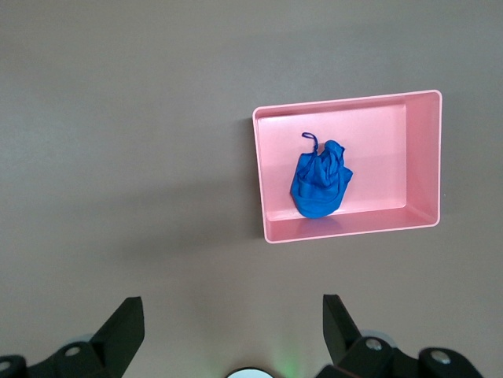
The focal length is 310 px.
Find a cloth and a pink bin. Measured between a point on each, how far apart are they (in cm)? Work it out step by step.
Cloth: pixel (322, 177), depth: about 60.7 cm
Pink bin: pixel (388, 133), depth: about 61.1 cm
Difference across the image: about 16.2 cm
Depth difference = 61.1 - 60.7 = 0.4 cm
Total distance = sqrt(difference across the image^2 + depth difference^2) = sqrt(16.2^2 + 0.4^2) = 16.2 cm
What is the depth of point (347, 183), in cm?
63.1
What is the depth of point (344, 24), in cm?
56.7
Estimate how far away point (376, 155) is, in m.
0.62
